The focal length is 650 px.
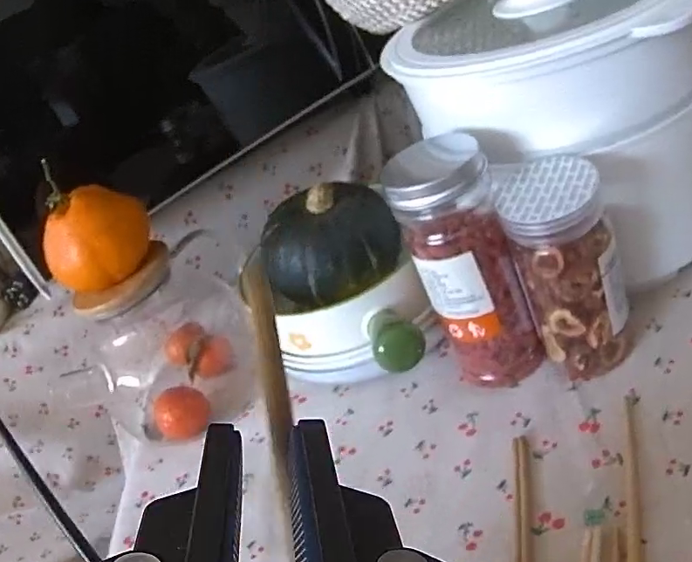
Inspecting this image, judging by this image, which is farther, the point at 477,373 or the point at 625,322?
the point at 477,373

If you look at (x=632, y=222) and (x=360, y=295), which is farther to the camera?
(x=360, y=295)

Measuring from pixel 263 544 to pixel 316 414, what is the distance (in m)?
0.10

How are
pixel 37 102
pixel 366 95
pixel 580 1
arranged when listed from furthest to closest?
1. pixel 366 95
2. pixel 37 102
3. pixel 580 1

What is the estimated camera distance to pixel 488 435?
0.37m

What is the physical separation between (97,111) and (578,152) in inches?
15.16

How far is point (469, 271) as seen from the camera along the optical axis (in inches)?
13.67

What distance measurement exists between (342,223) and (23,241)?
278 mm

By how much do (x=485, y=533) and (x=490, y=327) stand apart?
0.12 meters

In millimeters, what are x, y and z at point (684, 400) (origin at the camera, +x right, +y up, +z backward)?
(188, -65, -320)

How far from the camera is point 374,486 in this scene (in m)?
0.37

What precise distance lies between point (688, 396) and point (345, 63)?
17.16 inches

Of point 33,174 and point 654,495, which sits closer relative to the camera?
point 654,495

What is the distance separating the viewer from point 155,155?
548 mm

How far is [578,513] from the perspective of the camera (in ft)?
0.98

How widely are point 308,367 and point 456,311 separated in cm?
11.6

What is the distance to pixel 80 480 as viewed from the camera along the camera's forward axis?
1.993 feet

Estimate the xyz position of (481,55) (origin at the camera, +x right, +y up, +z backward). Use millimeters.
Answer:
(77, 123, -341)

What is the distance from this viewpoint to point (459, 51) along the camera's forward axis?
1.190 ft

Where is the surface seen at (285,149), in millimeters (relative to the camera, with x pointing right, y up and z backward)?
(-59, 132, -643)

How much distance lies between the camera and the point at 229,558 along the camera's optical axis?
0.239ft

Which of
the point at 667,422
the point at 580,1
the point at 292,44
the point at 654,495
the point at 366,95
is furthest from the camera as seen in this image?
the point at 366,95

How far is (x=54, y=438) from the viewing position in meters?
0.59
